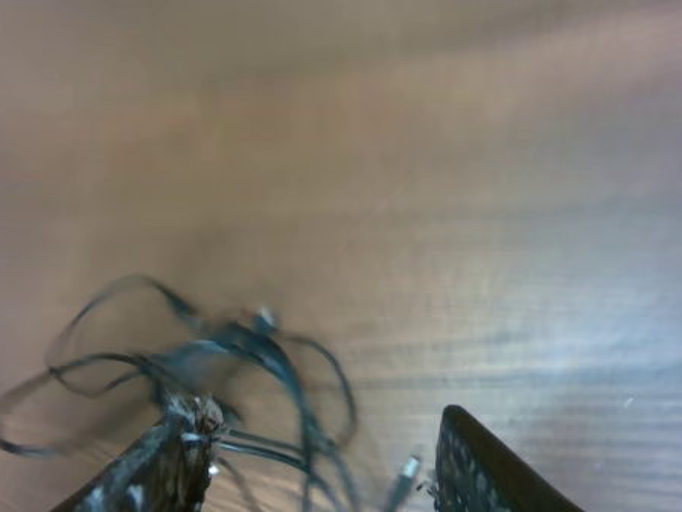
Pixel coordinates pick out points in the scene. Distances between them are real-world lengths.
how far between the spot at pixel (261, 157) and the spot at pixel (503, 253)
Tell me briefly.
I'd say 0.257 m.
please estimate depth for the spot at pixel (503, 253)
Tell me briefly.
Estimated at 0.362 m.
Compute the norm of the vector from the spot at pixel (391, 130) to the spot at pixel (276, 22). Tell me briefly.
0.146 m
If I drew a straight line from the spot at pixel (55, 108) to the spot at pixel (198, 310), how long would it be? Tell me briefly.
Just about 0.394 m.
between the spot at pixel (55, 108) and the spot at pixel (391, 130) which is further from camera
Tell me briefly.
the spot at pixel (55, 108)
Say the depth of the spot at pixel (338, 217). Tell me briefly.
The spot at pixel (338, 217) sits about 0.432 m away.
